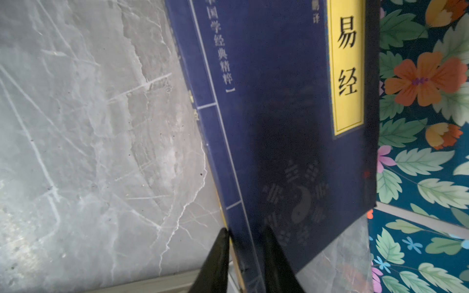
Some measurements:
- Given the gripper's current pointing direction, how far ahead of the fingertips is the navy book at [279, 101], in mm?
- 33 mm.
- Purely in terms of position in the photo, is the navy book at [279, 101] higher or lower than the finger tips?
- Higher.
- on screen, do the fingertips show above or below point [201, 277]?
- Above.
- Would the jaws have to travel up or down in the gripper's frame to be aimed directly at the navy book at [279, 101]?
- Up.
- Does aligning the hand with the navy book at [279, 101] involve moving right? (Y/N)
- Y.
